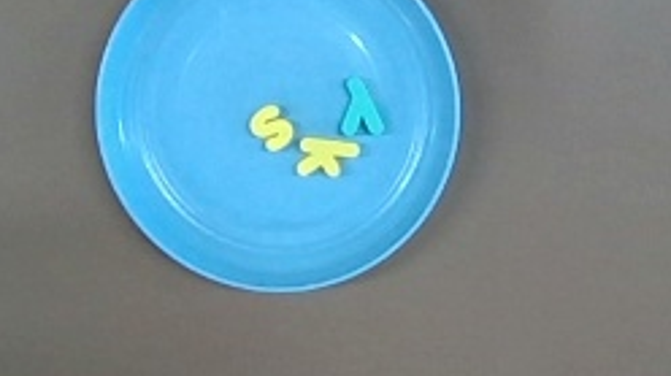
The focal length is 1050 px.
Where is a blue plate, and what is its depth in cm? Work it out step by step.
Position in the image: (266, 14)
Edges: (96, 110), (458, 110)
Apparent size = 458 - 96 = 362 px
Actual size ≈ 19.7 cm
Depth = focal length × actual size / apparent size = 1050 × 19.7 / 362 = 57.1 cm
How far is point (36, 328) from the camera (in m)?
0.614
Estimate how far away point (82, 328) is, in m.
0.614
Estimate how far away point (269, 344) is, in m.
0.614
